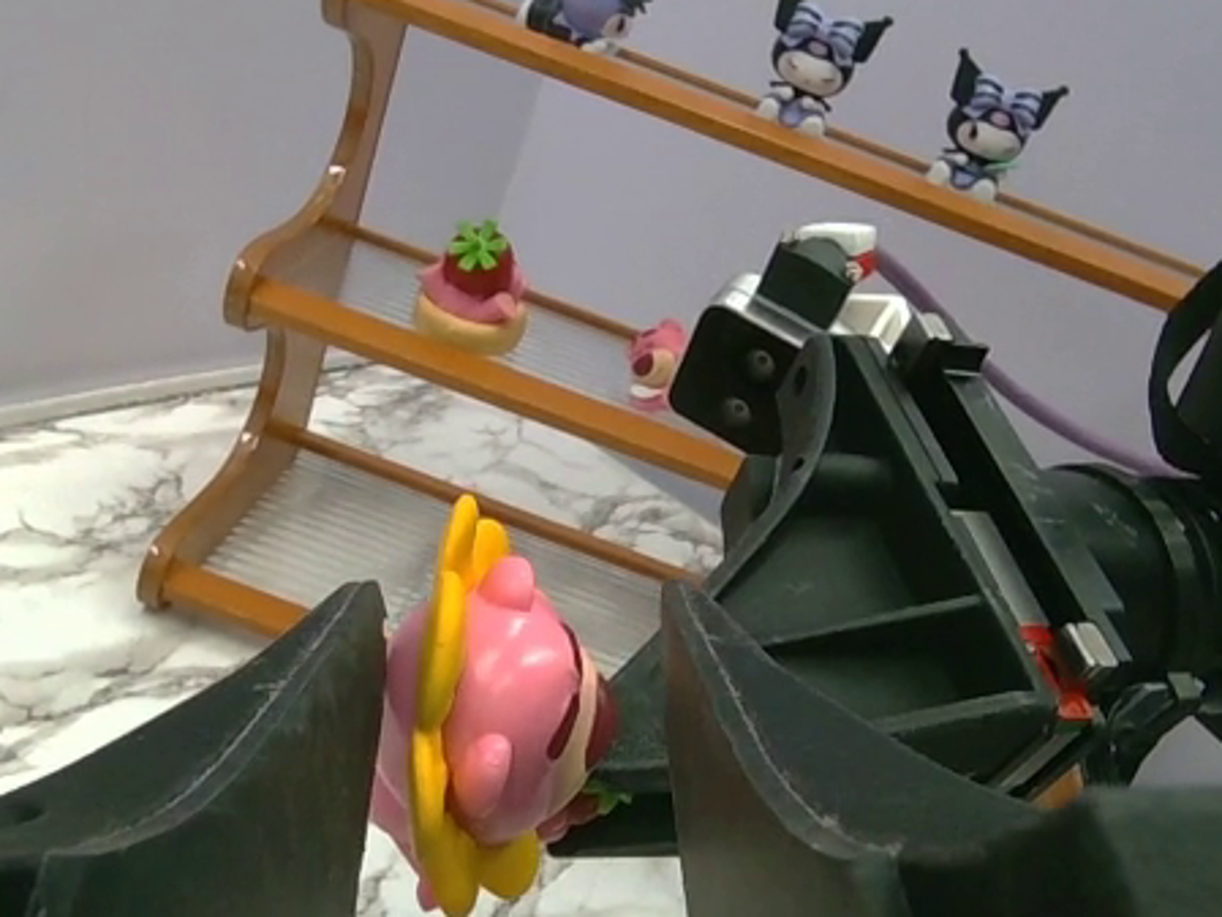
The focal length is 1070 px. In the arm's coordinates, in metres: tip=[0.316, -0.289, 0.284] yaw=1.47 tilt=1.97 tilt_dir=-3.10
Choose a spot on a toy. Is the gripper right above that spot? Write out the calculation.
Toy: at (491, 719)
Spot straight below the gripper: (525, 607)
Error right in the image ~ -0.002 m
Error up in the image ~ -0.017 m
Image right, in the arm's axes = (cos(yaw), sin(yaw)) = (cos(1.47), sin(1.47)) = (0.101, 0.995)
Image up, in the arm's axes = (-sin(yaw), cos(yaw)) = (-0.995, 0.101)
Move = error right * image right + error up * image up = -0.002 * (0.101, 0.995) + (-0.017) * (-0.995, 0.101) = (0.017, -0.004) m
Target = tip + move = (0.316, -0.289) + (0.017, -0.004) = (0.333, -0.293) m
Length of the move = sqrt(0.017**2 + (-0.004)**2) = 0.017 m
Lined up (within 0.02 m)? 0.017 < 0.02, so yes
